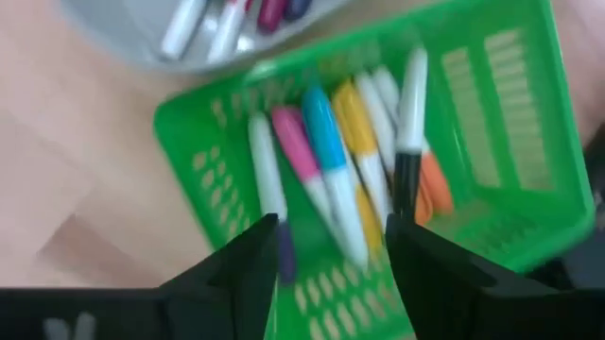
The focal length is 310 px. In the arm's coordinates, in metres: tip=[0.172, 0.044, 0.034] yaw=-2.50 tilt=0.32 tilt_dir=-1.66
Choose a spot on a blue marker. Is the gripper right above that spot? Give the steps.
Blue marker: at (322, 130)
Going straight down, the gripper lands at: (304, 196)
Gap right in the picture ≈ 0.007 m
Gap up in the picture ≈ 0.034 m
Picture right, in the arm's axes = (cos(yaw), sin(yaw)) = (cos(-2.50), sin(-2.50)) = (-0.801, -0.598)
Picture up, in the arm's axes = (-sin(yaw), cos(yaw)) = (0.598, -0.801)
Move = gap right × picture right + gap up × picture up = 0.007 × (-0.801, -0.598) + 0.034 × (0.598, -0.801) = (0.015, -0.031) m
Target = tip + move = (0.172, 0.044) + (0.015, -0.031) = (0.187, 0.013) m
Distance to move = √(0.015² + (-0.031)²) = 0.034 m
Lined up (within 0.02 m)? 0.034 ≥ 0.02, so no
